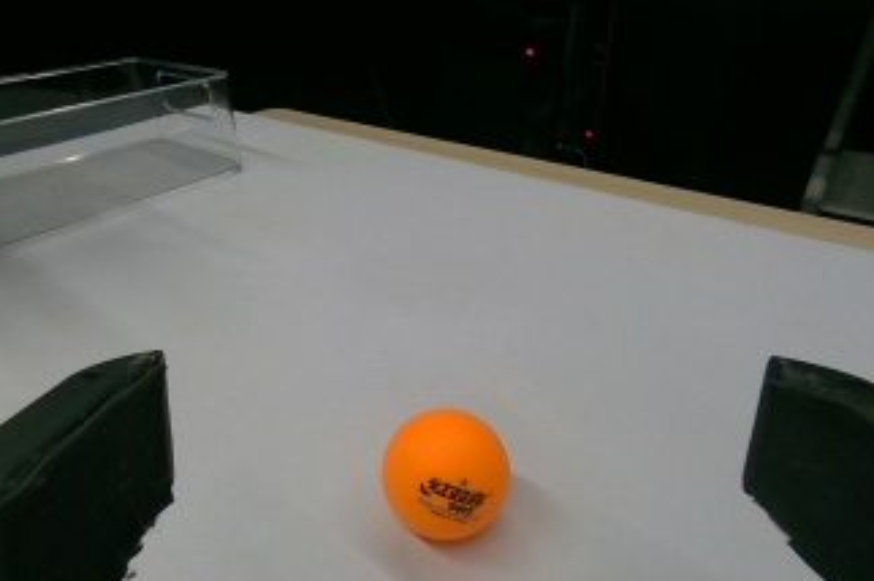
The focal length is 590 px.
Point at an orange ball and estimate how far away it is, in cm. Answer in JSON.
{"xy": [443, 476], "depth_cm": 16.8}
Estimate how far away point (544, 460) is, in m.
0.219
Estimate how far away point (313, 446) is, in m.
0.230
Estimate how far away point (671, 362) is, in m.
0.265
